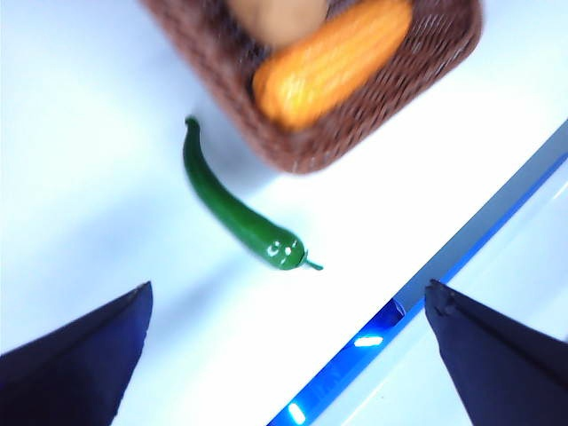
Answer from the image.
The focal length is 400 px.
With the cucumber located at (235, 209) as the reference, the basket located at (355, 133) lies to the right in the picture.
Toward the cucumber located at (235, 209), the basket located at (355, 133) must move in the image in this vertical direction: down.
